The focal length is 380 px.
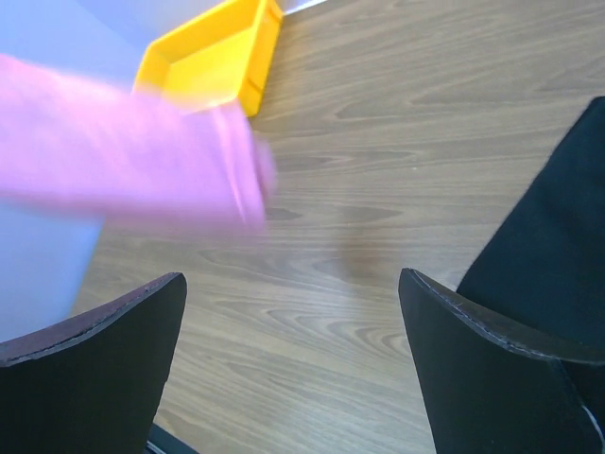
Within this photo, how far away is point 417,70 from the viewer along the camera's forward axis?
45.8cm

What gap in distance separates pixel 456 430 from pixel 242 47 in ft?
2.482

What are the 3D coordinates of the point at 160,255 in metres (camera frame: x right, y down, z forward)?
(-0.247, 0.045, 0.639)

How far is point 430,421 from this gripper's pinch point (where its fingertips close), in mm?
69

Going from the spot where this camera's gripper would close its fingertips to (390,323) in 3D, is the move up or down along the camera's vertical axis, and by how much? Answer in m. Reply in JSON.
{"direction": "down", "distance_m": 0.074}

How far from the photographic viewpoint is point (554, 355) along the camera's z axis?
0.064 metres

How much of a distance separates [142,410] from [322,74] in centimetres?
53.7

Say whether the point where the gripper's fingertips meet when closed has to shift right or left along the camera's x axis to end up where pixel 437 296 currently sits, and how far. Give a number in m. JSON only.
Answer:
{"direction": "right", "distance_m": 0.044}

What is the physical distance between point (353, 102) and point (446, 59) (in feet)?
0.409

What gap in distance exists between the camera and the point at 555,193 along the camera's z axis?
9.73 inches

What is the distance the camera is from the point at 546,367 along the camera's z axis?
59 millimetres

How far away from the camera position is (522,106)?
1.208ft

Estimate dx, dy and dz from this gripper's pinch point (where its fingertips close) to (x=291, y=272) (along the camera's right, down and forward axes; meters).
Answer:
(-0.010, 0.034, 0.315)

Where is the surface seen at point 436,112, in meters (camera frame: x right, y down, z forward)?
(0.150, -0.134, 0.423)

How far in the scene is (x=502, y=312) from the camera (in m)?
0.243

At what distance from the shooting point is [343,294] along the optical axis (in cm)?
41.3

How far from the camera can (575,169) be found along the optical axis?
9.61 inches

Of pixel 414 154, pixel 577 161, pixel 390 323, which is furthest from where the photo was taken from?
pixel 414 154

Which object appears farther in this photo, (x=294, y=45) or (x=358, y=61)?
(x=294, y=45)

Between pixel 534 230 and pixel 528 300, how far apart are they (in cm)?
4.8

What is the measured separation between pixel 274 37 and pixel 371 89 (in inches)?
9.55

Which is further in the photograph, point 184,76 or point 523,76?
point 184,76

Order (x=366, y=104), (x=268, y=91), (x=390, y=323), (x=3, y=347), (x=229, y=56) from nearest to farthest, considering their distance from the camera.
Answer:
(x=3, y=347)
(x=390, y=323)
(x=366, y=104)
(x=268, y=91)
(x=229, y=56)

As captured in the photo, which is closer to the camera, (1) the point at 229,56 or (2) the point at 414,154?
(2) the point at 414,154

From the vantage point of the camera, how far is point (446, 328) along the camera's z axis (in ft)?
0.330

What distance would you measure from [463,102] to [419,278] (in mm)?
347

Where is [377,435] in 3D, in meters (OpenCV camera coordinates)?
(0.068, 0.190, 0.343)
